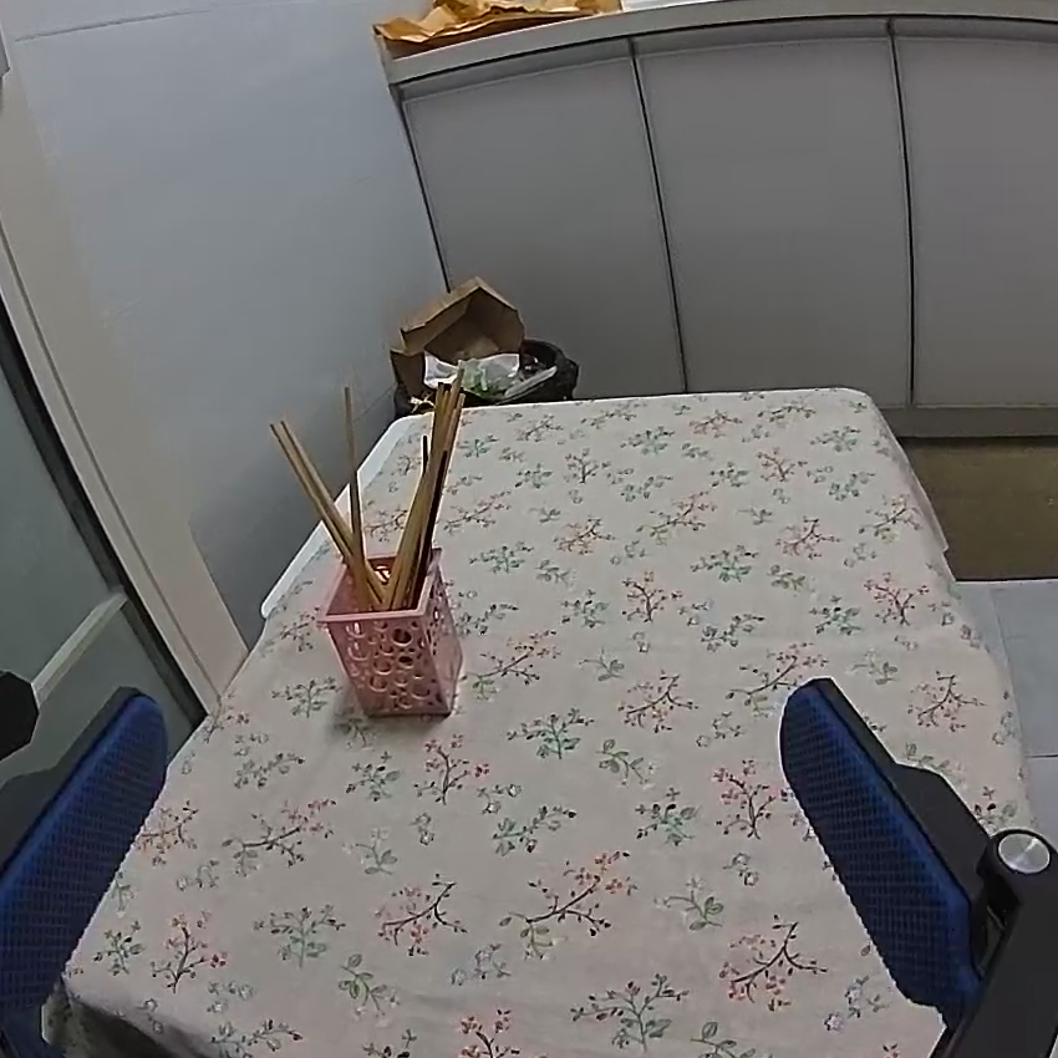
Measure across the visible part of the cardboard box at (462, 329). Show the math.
Physical size ≈ 21.0 cm
Opposite edges: (393, 364), (514, 305)
Apparent size = √((514 - 393)² + (364 - 305)²) = 135 px
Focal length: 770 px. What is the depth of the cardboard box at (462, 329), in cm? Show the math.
Depth = focal length × physical size / apparent size = 770 × 21.0 / 135 = 119.8 cm
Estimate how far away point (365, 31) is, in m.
1.077
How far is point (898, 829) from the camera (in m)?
0.079
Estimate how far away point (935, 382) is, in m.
1.125
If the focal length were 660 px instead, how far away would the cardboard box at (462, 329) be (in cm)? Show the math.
Depth = focal length × physical size / apparent size = 660 × 21.0 / 135 = 102.7 cm
